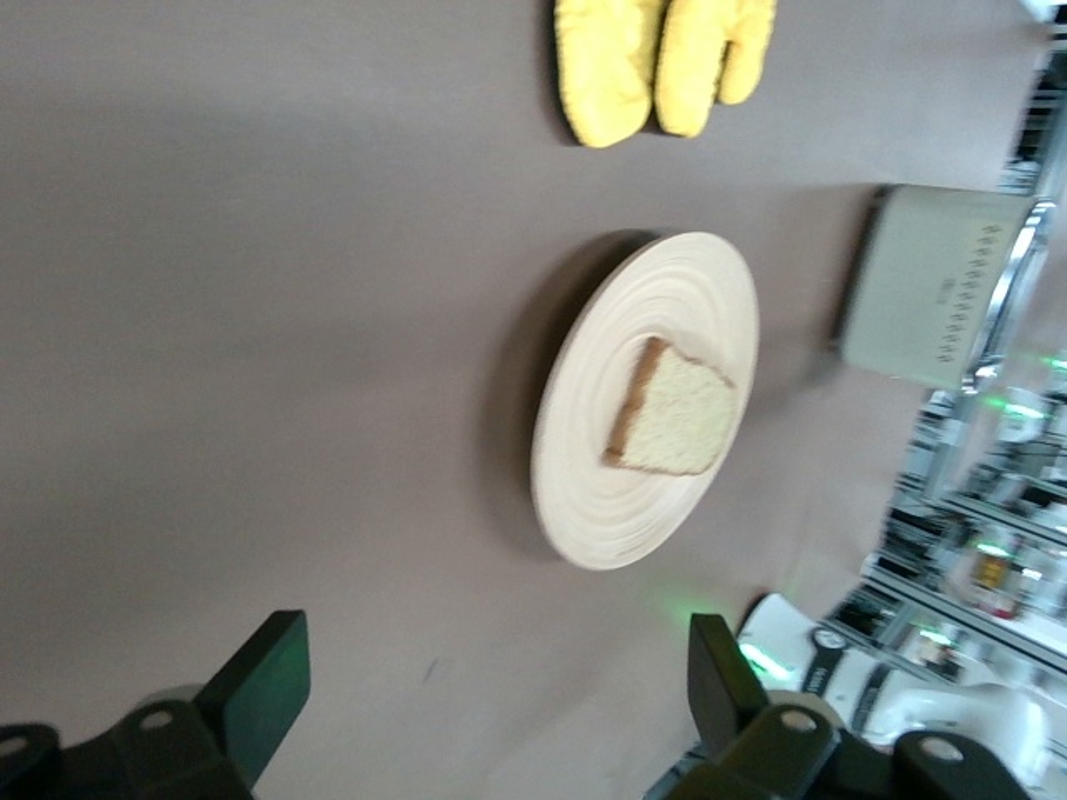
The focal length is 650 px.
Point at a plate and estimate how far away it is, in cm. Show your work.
Position in the image: (684, 290)
Opposite edges: (566, 557), (724, 241)
Apparent span = √((724 - 566)² + (557 - 241)²) = 353 px
Actual span ≈ 29.2 cm
Distance from the camera = focal length × actual span / apparent span = 650 × 29.2 / 353 = 53.8 cm
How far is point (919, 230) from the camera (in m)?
0.815
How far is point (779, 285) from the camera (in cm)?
73.8
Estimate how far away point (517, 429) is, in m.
0.498
